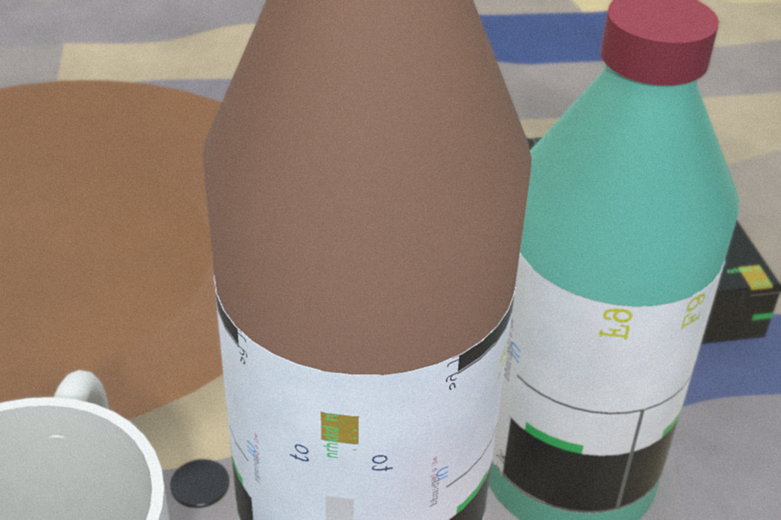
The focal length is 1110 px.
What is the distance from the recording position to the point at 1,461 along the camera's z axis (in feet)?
1.088

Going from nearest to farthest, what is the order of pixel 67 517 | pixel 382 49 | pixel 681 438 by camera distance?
pixel 382 49
pixel 67 517
pixel 681 438

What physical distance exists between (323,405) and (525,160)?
74mm

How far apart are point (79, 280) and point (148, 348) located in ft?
0.193

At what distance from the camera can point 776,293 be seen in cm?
46.5

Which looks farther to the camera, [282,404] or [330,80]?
[282,404]

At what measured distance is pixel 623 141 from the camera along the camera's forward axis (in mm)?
309

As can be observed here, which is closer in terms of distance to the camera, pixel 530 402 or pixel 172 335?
pixel 530 402

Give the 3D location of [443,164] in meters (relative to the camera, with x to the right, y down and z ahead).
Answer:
(0.011, -0.020, 0.228)

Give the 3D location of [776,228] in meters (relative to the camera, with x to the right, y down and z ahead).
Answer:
(0.188, -0.015, 0.542)

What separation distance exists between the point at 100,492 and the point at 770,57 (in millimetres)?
496

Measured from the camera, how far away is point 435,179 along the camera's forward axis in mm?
228

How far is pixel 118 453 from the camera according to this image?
0.327 metres

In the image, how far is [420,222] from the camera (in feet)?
0.751

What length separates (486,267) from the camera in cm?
24.6

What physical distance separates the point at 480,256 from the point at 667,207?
3.62 inches

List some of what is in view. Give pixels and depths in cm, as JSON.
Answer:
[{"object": "coin", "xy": [199, 483], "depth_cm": 41.2}]

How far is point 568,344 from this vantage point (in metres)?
0.343
